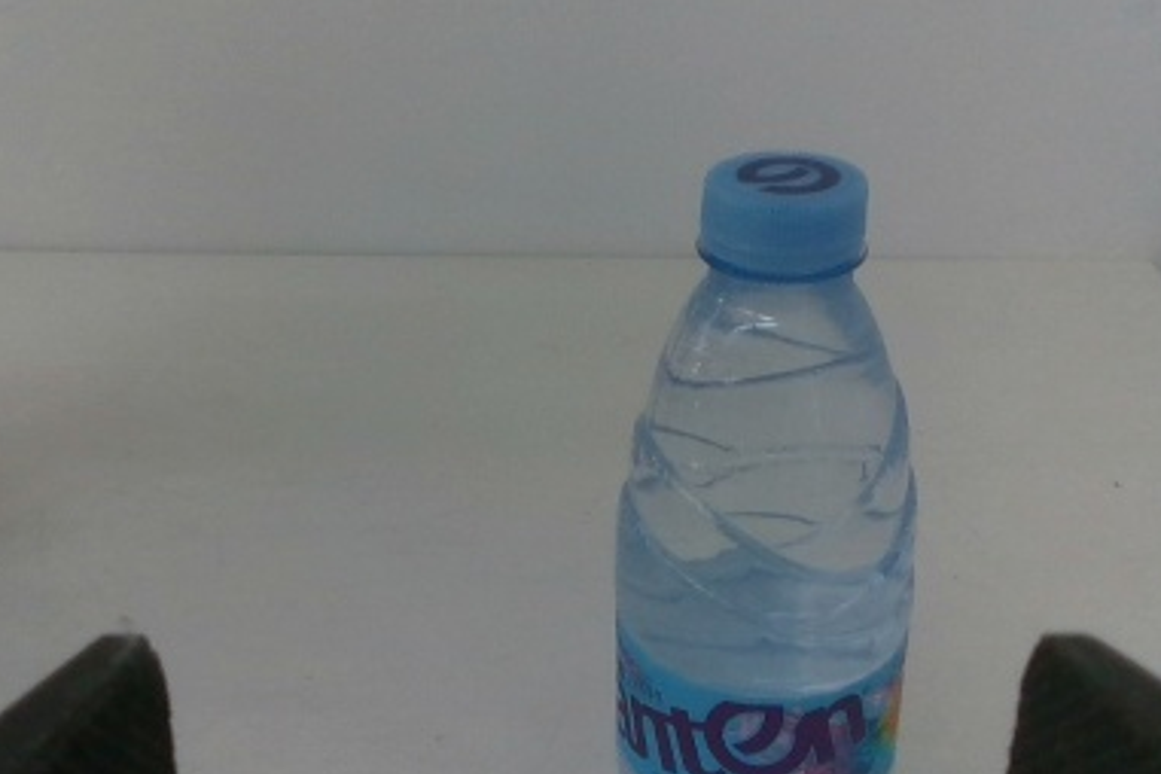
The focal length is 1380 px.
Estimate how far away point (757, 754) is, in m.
0.28
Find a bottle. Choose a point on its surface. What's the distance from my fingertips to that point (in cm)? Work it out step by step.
Where the fingertips would meet: pixel (595, 738), depth ≈ 11.9 cm
Bottle: pixel (766, 495), depth ≈ 26.2 cm
Forward = object depth - fingertip depth = 26.2 - 11.9 = 14.3 cm
Right of the fingertips ≈ 4.1 cm
Down from the fingertips ≈ -0.8 cm
Total distance = sqrt(forward^2 + right^2 + down^2) = sqrt(14.3^2 + 4.1^2 + (-0.8)^2) = 14.9 cm
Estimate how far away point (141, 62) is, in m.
0.63
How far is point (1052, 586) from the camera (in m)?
0.41
